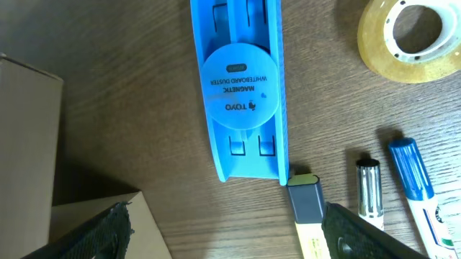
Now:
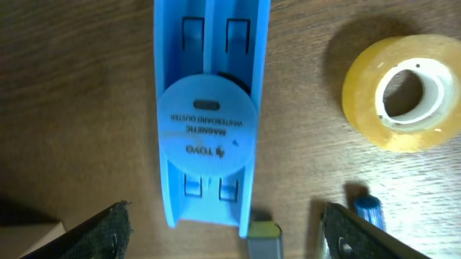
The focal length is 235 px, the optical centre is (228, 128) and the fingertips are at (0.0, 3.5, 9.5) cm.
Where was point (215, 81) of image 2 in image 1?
[240, 47]
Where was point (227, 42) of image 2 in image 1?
[249, 18]
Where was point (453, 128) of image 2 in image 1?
out of view
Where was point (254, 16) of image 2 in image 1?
out of view
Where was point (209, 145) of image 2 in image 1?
[243, 101]
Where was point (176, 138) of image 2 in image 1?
[216, 99]
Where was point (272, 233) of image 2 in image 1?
[311, 181]
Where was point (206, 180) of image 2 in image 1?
[245, 137]
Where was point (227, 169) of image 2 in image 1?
[259, 120]
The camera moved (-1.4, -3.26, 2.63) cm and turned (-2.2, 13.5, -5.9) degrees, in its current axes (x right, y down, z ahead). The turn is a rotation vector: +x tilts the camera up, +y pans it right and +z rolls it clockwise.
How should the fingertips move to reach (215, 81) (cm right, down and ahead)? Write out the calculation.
In image 1: (240, 47)
Lens distortion: small
Corrected for the turn = (240, 47) rotated by (2.2, -13.5, 5.9) degrees = (193, 35)
Parallax in y = 35 - 81 = -46 px
Pixels from centre = 35 - 128 = -93 px
Depth = (focal length * move down - pixels from centre * move ahead) / parallax = (235 * (-3.26) - (-93) * 2.63) / (-46) = (-766.1 - (-244.59)) / (-46) = -521.51 / (-46) = 11.3 cm
Right of the camera = (x - centre x) * depth / focal length = (215 - 228) * 11.3 / 235 = -0.6 cm
Down from the camera = (y - centre y) * depth / focal length = (81 - 128) * 11.3 / 235 = -2.3 cm
From the fingertips = (right, down, depth) - fingertips = (-0.6, -2.3, 11.3) - (0.0, 3.5, 9.5) = (-0.6, -5.8, 1.8) cm
Between the fingers? no
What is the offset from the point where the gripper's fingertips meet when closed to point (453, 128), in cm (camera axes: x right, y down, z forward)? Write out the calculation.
In image 1: out of view, so can't triangulate
Depth by eye: about 11.2 cm
Right of the camera: about 10.9 cm
Down from the camera: about 0.0 cm
From the fingertips = (right, down, depth) - fingertips = (10.9, 0.0, 11.2) - (0.0, 3.5, 9.5) = (10.9, -3.5, 1.7) cm
Between the fingers? no
